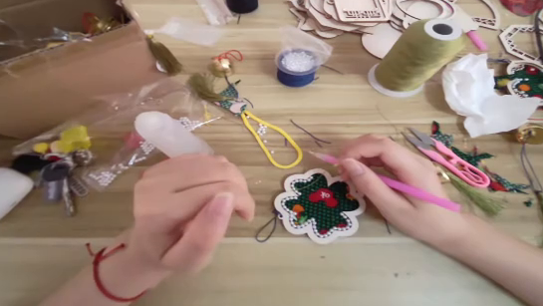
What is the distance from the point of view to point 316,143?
326 millimetres

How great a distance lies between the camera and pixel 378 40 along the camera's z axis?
35.0cm

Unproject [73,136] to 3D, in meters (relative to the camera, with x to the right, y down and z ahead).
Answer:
(-0.202, -0.024, 0.319)

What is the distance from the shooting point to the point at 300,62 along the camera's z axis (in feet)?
1.016

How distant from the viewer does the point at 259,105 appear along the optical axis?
13.37 inches

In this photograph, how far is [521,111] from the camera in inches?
12.27

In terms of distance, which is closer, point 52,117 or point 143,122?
point 143,122

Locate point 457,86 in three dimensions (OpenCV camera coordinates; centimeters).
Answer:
(20.2, -9.5, 32.4)

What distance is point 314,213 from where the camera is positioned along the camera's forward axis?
1.011 ft

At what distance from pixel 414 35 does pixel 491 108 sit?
5.76 inches

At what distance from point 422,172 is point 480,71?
0.177 metres

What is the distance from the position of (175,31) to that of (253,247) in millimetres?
331

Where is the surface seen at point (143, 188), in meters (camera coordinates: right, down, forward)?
(-0.075, 0.025, 0.191)

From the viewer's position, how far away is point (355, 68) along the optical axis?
0.346m

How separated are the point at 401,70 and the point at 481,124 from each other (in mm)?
115

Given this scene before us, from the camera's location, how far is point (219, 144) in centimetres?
32.9

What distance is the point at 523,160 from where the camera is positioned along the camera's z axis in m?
0.321

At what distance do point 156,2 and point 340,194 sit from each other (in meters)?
0.390

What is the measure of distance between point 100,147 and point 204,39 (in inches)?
8.00
